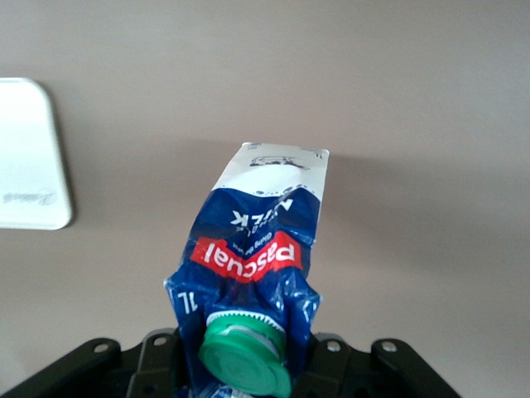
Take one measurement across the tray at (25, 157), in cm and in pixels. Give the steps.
Real size ≈ 22.3 cm
Opposite edges: (37, 83), (37, 229)
Size in pixels = 229 - 83 = 146 px
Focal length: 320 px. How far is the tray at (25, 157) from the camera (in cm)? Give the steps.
Distance = focal length × real size / size in pixels = 320 × 22.3 / 146 = 48.9 cm
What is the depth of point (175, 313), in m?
0.117
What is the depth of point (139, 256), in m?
0.499
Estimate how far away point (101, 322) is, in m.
0.551
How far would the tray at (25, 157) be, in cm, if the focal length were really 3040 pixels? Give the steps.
Distance = focal length × real size / size in pixels = 3040 × 22.3 / 146 = 464.3 cm
